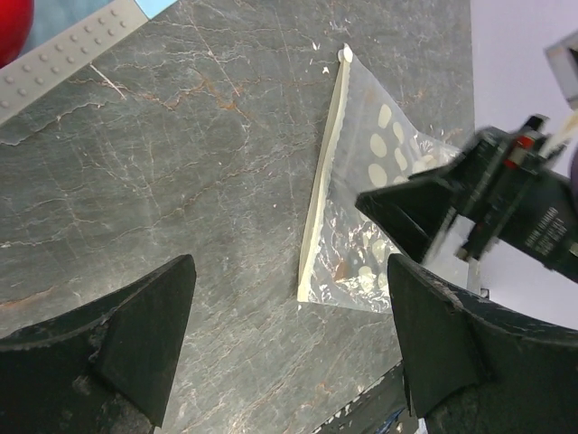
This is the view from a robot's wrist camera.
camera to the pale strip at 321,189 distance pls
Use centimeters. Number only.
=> 34.4
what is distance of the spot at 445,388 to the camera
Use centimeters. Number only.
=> 9.1
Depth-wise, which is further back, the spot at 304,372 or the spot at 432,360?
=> spot at 304,372
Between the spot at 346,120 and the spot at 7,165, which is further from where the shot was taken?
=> spot at 346,120
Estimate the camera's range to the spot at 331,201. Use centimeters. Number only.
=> 35.7
